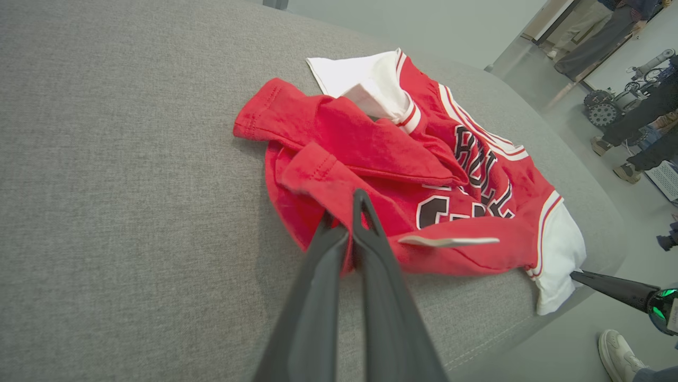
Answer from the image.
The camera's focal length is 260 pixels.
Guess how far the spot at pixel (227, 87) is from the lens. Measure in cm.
21.5
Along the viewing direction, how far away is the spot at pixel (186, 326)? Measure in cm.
12.9
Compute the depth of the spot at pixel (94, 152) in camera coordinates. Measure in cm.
14.8
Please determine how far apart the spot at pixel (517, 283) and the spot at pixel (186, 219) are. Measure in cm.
29.0
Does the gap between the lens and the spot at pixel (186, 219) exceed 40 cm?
no
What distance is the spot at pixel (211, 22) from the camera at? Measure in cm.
26.2
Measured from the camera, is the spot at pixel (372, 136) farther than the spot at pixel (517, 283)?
no
